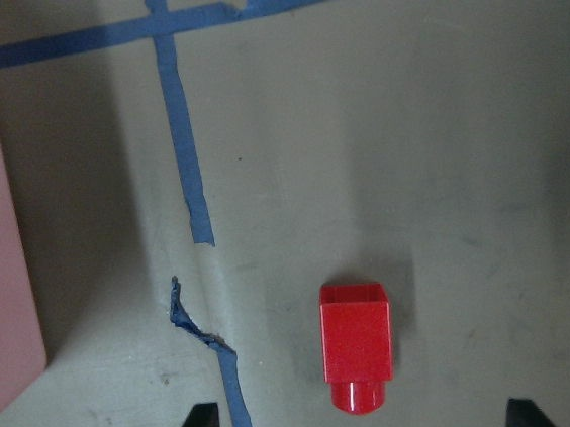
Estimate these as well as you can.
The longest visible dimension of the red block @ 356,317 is 60 mm.
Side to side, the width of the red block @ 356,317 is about 31 mm.
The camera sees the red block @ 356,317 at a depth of 207 mm.
